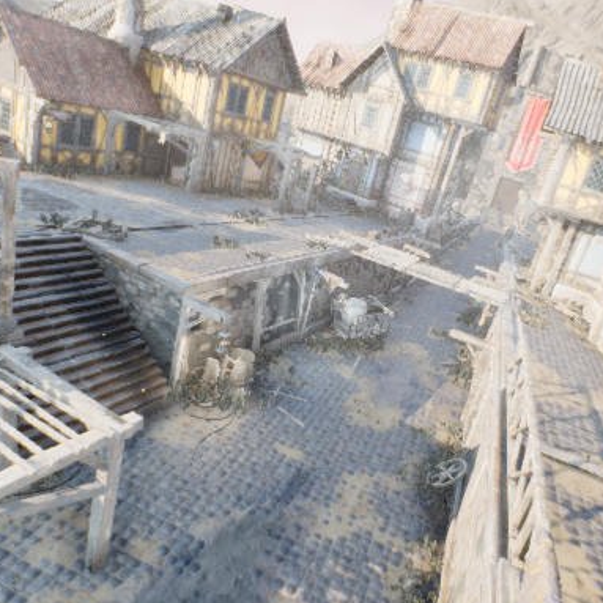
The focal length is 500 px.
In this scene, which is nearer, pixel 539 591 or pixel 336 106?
pixel 539 591

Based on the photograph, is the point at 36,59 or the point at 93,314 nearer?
the point at 93,314

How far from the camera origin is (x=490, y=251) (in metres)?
39.0

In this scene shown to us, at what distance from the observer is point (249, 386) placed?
1609 cm

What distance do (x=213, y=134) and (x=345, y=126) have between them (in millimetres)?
10541

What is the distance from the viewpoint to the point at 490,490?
852 cm

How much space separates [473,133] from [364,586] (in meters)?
28.5

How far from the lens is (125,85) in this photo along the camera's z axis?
24.5m

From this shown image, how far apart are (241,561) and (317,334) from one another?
1080cm

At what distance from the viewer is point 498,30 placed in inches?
1103

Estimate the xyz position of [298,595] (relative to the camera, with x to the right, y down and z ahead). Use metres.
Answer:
(-0.02, 5.54, 9.53)

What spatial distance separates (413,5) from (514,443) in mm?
29918

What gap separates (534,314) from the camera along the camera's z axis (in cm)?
1913

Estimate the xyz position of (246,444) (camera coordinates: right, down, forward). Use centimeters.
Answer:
(-139, 375, 1337)

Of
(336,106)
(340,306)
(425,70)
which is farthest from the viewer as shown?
(336,106)

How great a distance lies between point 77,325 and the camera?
547 inches

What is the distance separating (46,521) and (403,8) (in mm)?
32492

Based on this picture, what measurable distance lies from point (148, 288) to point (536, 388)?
10.9 m

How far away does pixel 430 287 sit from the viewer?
31369 millimetres

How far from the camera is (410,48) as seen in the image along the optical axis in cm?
2905

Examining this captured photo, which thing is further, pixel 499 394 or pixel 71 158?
pixel 71 158

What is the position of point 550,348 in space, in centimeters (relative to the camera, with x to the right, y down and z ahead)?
(828, 156, 1606)

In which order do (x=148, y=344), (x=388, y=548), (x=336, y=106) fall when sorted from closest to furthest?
(x=388, y=548) < (x=148, y=344) < (x=336, y=106)
